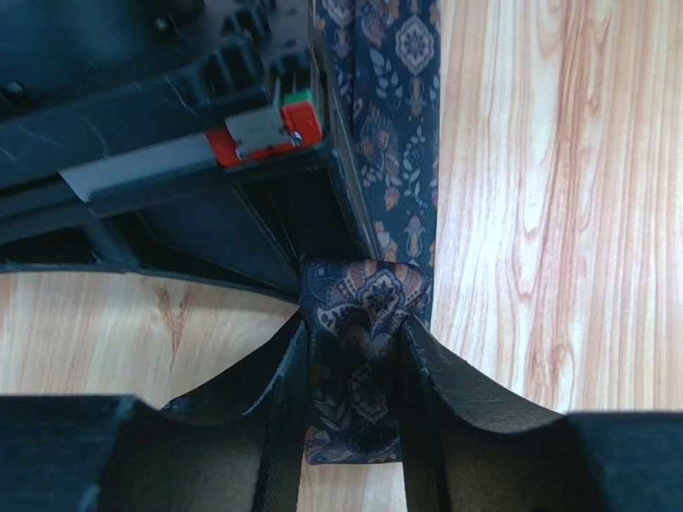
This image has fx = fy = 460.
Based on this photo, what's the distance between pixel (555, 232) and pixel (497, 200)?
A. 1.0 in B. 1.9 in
A. 1.0 in
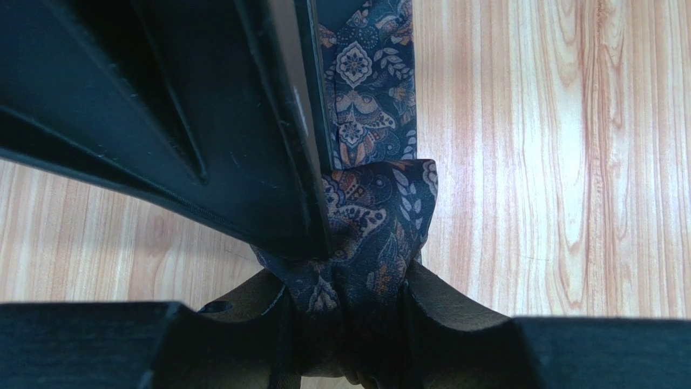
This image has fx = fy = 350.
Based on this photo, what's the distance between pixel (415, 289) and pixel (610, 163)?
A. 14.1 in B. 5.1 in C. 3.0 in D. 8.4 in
B. 5.1 in
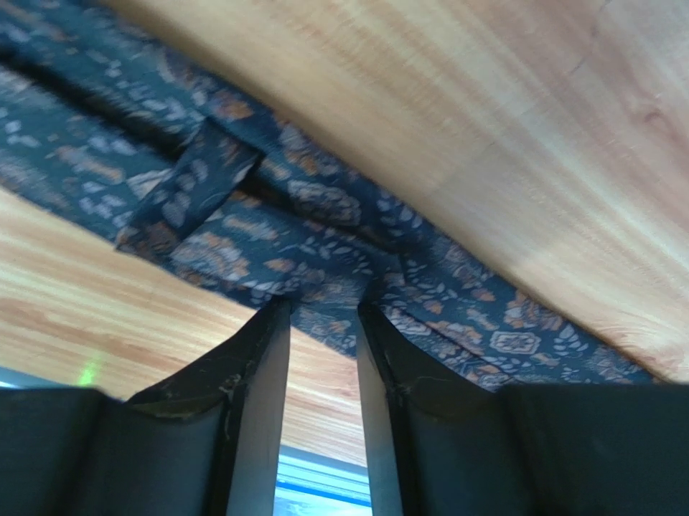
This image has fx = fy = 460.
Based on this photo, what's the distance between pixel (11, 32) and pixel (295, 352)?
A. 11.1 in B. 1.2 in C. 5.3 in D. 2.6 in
C. 5.3 in
